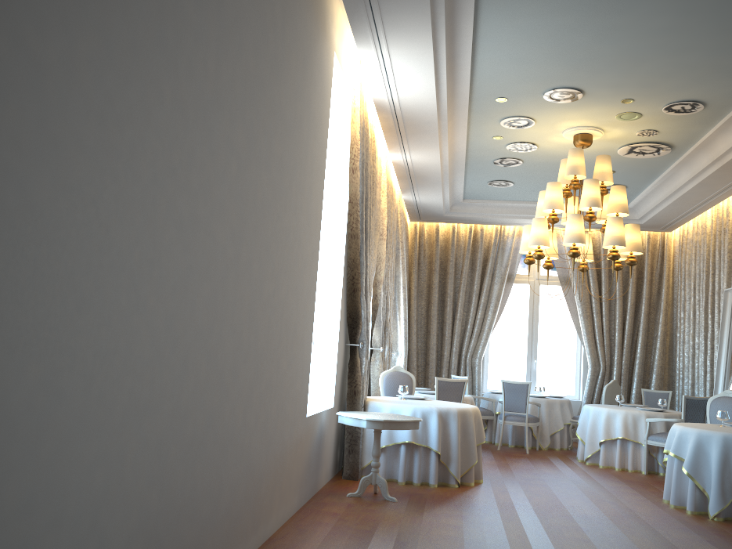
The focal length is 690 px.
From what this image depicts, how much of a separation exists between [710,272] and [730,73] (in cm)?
520

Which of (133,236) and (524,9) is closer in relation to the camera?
(133,236)

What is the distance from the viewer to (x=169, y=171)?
2903 millimetres

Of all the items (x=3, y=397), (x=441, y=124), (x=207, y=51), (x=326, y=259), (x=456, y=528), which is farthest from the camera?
(x=441, y=124)

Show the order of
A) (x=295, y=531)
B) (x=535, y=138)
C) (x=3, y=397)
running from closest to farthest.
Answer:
(x=3, y=397)
(x=295, y=531)
(x=535, y=138)

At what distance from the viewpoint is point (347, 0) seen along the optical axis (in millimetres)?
5416

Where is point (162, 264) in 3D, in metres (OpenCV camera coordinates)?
(-0.85, -0.04, 2.88)

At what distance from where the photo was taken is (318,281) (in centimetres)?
748

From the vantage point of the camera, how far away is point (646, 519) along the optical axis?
6486 millimetres

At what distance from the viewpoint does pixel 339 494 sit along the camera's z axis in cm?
659

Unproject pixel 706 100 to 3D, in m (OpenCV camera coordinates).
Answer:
(3.68, -1.88, 7.58)

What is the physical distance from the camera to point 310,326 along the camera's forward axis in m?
5.91

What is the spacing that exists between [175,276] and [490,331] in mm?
10842

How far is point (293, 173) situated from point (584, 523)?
13.0ft

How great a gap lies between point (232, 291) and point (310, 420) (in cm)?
261

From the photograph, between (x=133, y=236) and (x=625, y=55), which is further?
(x=625, y=55)

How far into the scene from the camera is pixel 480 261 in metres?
13.6

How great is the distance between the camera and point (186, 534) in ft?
10.9

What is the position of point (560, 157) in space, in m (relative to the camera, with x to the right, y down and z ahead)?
(2.78, -1.66, 9.95)

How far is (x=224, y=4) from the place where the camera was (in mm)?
3446

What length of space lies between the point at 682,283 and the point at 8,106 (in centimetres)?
1272

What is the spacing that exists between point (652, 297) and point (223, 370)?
11.5m

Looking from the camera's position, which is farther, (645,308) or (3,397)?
(645,308)
